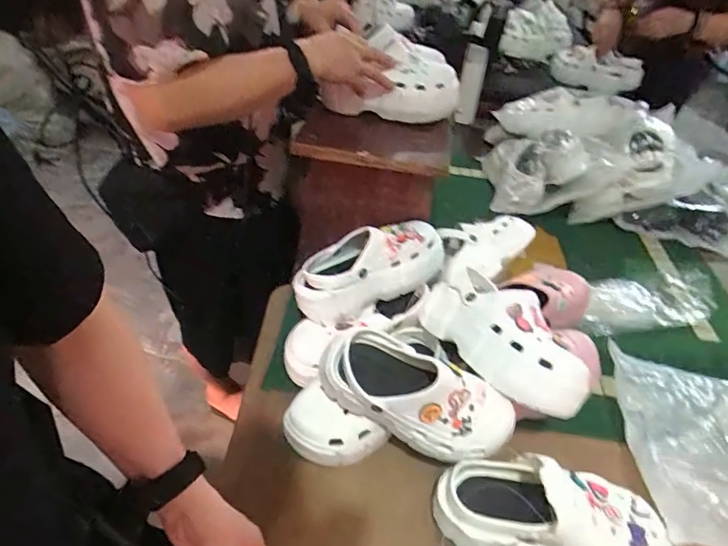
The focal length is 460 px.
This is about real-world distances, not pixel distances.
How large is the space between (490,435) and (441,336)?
5.89 inches

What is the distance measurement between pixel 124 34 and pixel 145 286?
56.2 cm

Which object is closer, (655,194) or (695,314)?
(695,314)

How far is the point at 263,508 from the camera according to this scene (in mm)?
593

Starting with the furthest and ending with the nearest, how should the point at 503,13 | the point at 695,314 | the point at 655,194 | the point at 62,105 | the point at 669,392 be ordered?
the point at 503,13, the point at 655,194, the point at 695,314, the point at 62,105, the point at 669,392

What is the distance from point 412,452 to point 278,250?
1.443 feet

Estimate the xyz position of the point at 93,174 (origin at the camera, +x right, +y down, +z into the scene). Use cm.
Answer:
(-46.9, -17.1, 80.1)

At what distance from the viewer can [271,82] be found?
0.66 m

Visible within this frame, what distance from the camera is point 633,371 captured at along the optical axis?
0.71m

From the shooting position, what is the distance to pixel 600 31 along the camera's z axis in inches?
76.60

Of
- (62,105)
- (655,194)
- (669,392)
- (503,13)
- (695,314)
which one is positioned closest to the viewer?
(669,392)

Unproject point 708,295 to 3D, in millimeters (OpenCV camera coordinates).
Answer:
(642, 42, 861)

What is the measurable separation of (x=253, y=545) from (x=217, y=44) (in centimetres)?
56.8

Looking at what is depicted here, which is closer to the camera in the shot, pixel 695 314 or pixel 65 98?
pixel 65 98

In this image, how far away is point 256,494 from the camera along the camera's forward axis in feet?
1.98

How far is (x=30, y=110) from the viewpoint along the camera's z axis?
0.75 m

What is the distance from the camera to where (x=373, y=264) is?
69.4cm

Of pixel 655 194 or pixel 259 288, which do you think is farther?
pixel 655 194

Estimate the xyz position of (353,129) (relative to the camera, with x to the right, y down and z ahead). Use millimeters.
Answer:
(-18, -251, 806)

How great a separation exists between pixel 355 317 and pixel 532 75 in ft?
4.04

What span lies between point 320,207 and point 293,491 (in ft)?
1.54

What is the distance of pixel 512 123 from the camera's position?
1195 millimetres

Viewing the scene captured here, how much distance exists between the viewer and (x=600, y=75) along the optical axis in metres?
1.48
